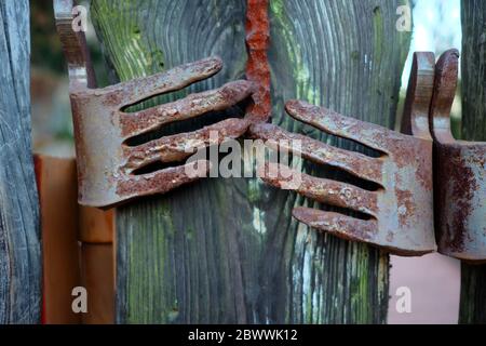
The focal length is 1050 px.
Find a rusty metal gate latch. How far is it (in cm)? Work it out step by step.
Location: (388, 170)
Edges: (254, 124), (431, 202)
Size in pixels = √((431 - 254)² + (202 - 124)²) = 193 px
Physical size ≈ 14.0 cm
Depth = focal length × physical size / size in pixels = 1050 × 14.0 / 193 = 76.2 cm
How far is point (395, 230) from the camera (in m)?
0.76
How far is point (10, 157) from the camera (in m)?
0.78
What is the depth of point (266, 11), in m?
0.77
